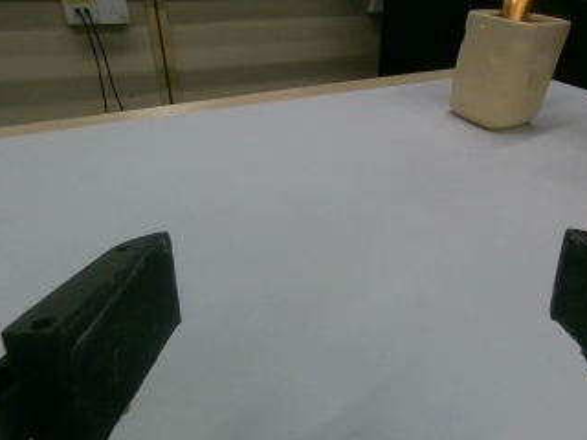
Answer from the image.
Of point [536, 413] and point [439, 277], the more remote from the camera is point [439, 277].
Given point [521, 70] and point [479, 384], the farther one from the lens is point [521, 70].
Compared with point [354, 248], point [285, 173] is farther from the lens by 0.079 meters.
The distance from the camera to point [393, 114] comes out to 0.447 meters.
